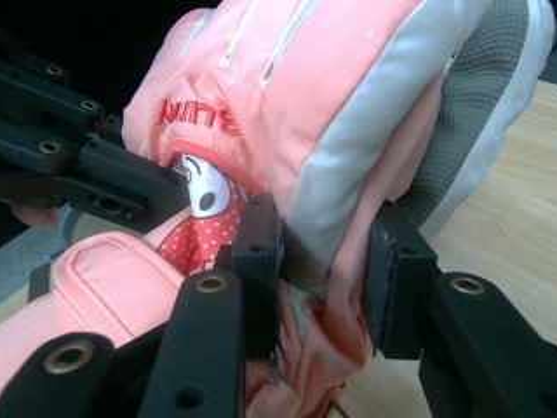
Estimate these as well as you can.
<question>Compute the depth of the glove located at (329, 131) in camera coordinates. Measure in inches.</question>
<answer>Roughly 3.0 inches</answer>
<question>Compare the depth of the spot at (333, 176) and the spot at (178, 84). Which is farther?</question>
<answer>The spot at (178, 84)</answer>
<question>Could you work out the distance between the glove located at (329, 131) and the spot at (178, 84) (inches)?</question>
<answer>Roughly 2.2 inches</answer>
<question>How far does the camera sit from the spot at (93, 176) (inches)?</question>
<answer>Roughly 4.5 inches</answer>
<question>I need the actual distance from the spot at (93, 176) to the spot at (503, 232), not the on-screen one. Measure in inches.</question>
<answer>Roughly 11.8 inches</answer>
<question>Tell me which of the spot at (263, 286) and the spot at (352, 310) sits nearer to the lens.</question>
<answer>The spot at (263, 286)</answer>
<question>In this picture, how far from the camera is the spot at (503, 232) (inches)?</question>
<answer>Roughly 11.7 inches</answer>
